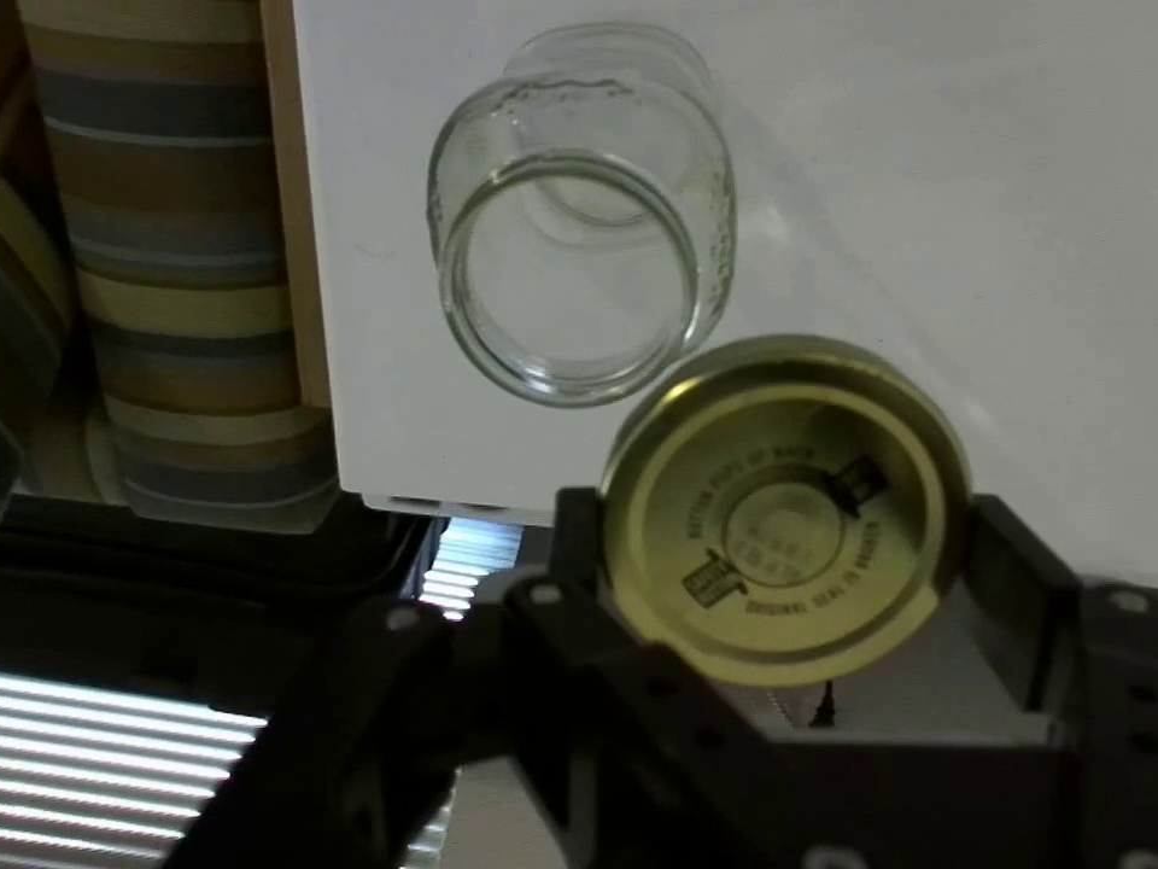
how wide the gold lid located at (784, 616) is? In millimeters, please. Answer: about 62 mm
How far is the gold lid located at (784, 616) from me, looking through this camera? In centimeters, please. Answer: about 15.8 cm
